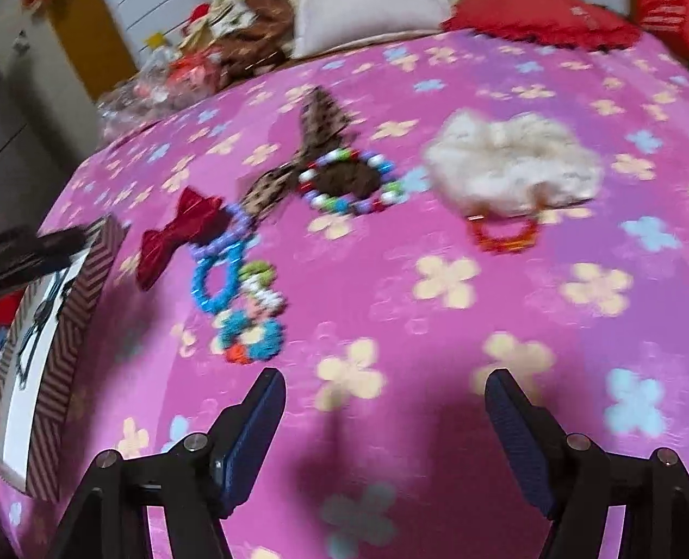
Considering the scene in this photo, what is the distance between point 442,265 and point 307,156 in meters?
0.159

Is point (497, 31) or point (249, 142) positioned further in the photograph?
point (497, 31)

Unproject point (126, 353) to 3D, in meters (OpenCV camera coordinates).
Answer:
(-0.187, 0.060, 0.236)

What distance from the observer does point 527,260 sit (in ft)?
0.581

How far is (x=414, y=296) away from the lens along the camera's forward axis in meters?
0.188

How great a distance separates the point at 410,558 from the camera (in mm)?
107

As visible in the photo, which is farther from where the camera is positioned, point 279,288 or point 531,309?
point 279,288

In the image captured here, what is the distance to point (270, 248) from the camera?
24.9 centimetres

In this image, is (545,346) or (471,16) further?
(471,16)

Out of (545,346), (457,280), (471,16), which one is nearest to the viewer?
(545,346)

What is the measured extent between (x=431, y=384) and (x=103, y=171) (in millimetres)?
829

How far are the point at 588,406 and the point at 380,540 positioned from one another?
0.382 ft

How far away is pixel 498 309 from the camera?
0.166 meters

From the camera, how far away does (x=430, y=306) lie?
0.180 meters

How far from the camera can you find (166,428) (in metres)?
0.184

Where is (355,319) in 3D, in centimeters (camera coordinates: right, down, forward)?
(0.6, 2.3, 19.0)

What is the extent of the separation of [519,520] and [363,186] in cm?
22.9

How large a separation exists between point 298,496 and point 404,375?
0.083 metres

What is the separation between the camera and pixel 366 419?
0.506 ft

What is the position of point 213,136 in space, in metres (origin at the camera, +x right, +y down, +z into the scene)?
(-0.201, -0.215, 0.448)

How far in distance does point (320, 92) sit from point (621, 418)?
322mm

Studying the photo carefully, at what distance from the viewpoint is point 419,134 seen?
28.6 cm

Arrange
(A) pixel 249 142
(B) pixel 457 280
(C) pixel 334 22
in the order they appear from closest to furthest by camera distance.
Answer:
(B) pixel 457 280 → (A) pixel 249 142 → (C) pixel 334 22
